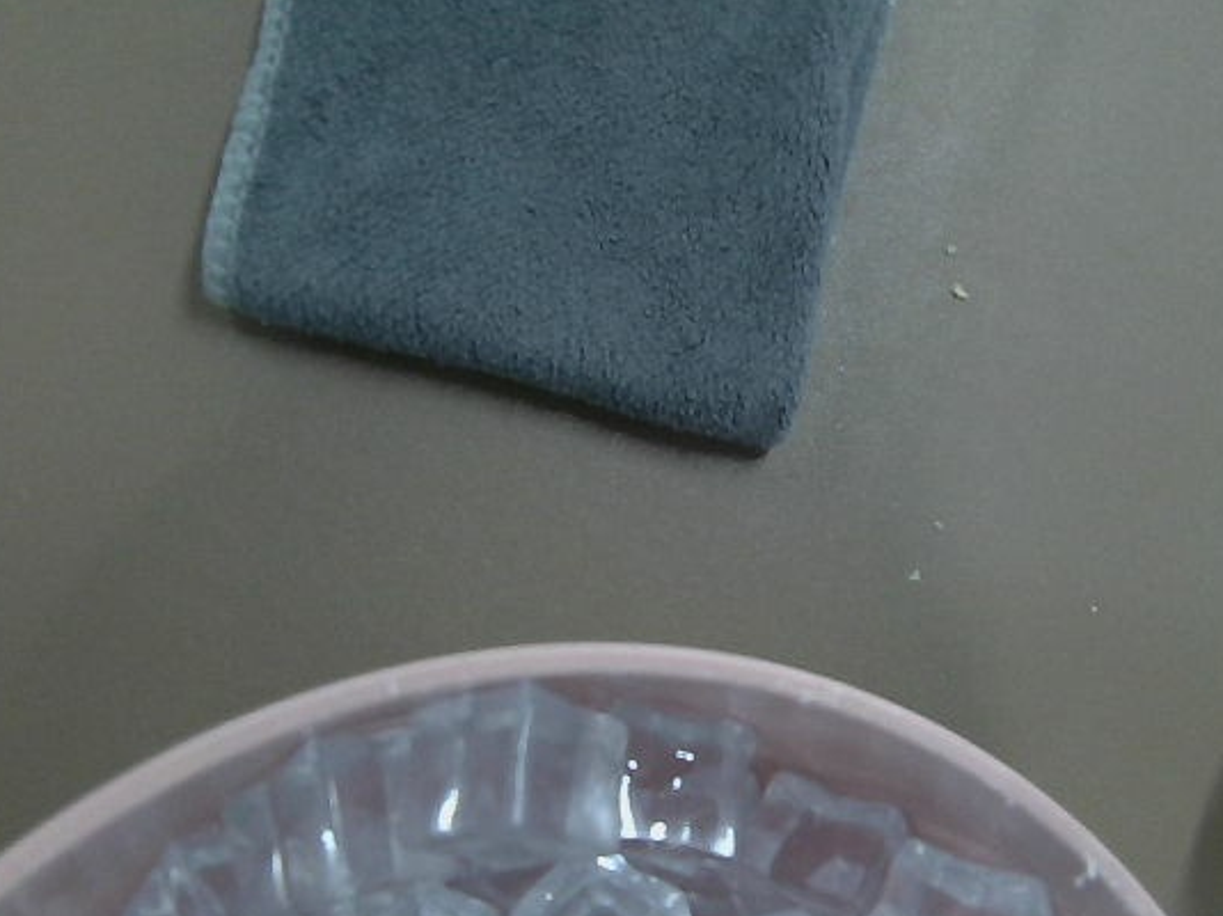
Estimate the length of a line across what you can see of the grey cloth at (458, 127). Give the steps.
Physical size: about 12.1 cm
Endpoints: (248, 78), (832, 215)
Apparent size = sqrt((832 - 248)^2 + (215 - 78)^2) = 600 px
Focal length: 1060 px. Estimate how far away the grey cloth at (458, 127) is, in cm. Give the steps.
Depth = focal length * physical size / apparent size = 1060 * 12.1 / 600 = 21.4 cm
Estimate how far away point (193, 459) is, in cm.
21.0
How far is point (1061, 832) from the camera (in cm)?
14.3
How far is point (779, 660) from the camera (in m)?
0.236
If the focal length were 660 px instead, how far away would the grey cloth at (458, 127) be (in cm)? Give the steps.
Depth = focal length * physical size / apparent size = 660 * 12.1 / 600 = 13.3 cm
